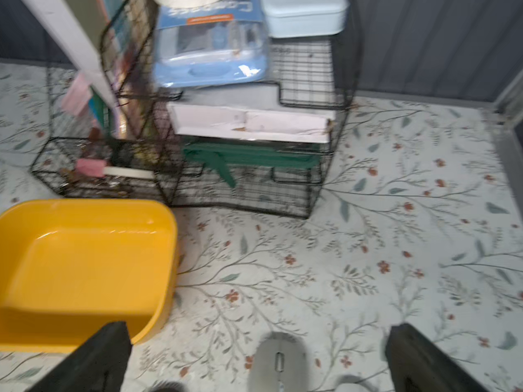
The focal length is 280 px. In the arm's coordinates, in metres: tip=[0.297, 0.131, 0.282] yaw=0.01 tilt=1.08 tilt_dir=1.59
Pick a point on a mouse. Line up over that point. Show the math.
Mouse: at (276, 379)
Where the gripper would land: (267, 374)
Error right in the picture ≈ 0.010 m
Error up in the picture ≈ -0.004 m
Picture right, in the arm's axes = (cos(yaw), sin(yaw)) = (cos(0.01), sin(0.01)) = (1.000, 0.010)
Picture up, in the arm's axes = (-sin(yaw), cos(yaw)) = (-0.010, 1.000)
Move = error right · picture right + error up · picture up = 0.010 · (1.000, 0.010) + (-0.004) · (-0.010, 1.000) = (0.010, -0.004) m
Goal = tip + move = (0.297, 0.131) + (0.010, -0.004) = (0.307, 0.127) m
Length of the move = √(0.010² + (-0.004)²) = 0.011 m
Lined up before moving (within 0.02 m)? 0.011 < 0.02, so yes
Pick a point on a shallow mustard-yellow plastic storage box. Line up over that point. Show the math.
Shallow mustard-yellow plastic storage box: at (70, 265)
Where the gripper would land: (267, 374)
Error right in the picture ≈ -0.273 m
Error up in the picture ≈ 0.117 m
Picture right, in the arm's axes = (cos(yaw), sin(yaw)) = (cos(0.01), sin(0.01)) = (1.000, 0.010)
Picture up, in the arm's axes = (-sin(yaw), cos(yaw)) = (-0.010, 1.000)
Move = error right · picture right + error up · picture up = -0.273 · (1.000, 0.010) + 0.117 · (-0.010, 1.000) = (-0.274, 0.114) m
Goal = tip + move = (0.297, 0.131) + (-0.274, 0.114) = (0.023, 0.245) m
Length of the move = √((-0.274)² + 0.114²) = 0.297 m
Lined up before moving (within 0.02 m)? 0.297 ≥ 0.02, so no
